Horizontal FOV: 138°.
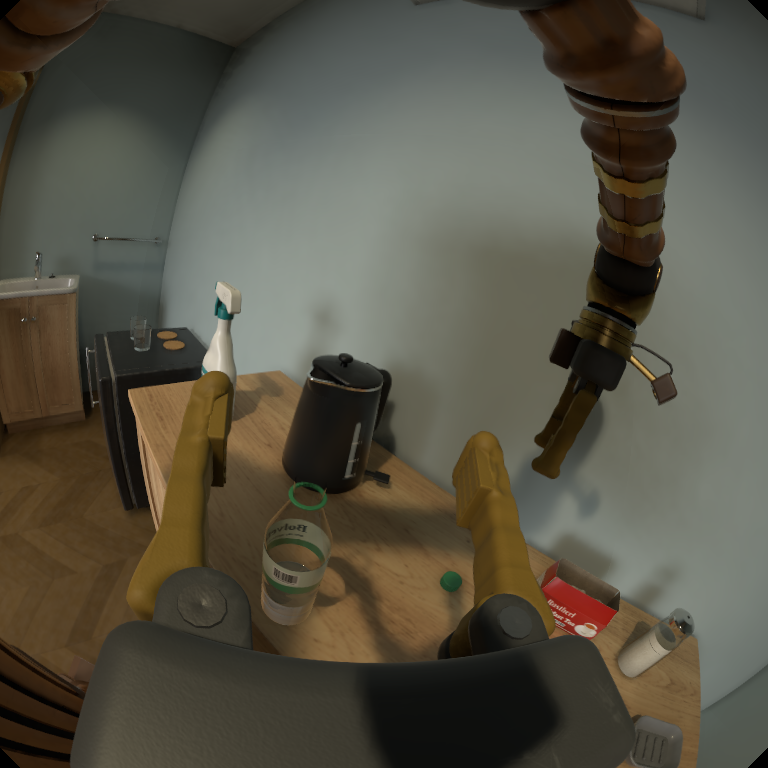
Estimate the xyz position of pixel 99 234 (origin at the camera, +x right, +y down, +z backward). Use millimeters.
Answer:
(-1769, -930, -1260)

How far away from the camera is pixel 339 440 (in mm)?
481

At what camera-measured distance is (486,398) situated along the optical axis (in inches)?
22.01

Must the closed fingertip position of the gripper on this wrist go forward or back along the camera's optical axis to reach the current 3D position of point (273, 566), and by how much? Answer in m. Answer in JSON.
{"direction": "forward", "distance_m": 0.101}

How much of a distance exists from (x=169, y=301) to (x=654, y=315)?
224.2 cm

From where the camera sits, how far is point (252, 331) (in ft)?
3.323

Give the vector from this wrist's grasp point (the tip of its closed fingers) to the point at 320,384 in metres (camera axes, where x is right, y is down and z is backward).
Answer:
(-0.077, -0.020, -0.319)

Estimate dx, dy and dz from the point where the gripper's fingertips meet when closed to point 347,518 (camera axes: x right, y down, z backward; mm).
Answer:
(-45, 195, -343)

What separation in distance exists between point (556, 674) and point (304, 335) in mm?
867

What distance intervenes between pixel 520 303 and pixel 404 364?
0.267 m

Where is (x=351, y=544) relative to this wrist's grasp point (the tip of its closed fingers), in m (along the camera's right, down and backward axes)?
(-0.034, 0.217, -0.296)

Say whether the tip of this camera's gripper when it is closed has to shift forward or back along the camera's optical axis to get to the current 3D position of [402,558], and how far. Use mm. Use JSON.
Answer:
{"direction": "forward", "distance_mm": 296}

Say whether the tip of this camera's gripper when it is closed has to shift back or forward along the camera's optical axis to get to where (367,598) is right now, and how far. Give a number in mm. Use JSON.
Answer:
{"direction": "forward", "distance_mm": 215}

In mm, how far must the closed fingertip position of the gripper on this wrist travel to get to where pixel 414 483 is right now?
519

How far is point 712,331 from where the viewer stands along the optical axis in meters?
0.298

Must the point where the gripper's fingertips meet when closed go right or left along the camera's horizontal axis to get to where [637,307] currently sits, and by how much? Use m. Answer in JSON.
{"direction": "right", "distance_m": 0.242}

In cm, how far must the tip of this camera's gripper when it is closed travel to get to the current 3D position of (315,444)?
36.9

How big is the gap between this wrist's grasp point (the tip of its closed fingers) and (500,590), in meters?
0.087

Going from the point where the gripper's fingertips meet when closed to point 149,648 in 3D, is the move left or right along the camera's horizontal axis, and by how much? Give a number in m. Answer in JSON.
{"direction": "left", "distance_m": 0.016}

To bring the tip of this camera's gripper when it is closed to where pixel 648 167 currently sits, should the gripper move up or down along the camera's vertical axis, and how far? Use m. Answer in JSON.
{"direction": "up", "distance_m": 0.143}
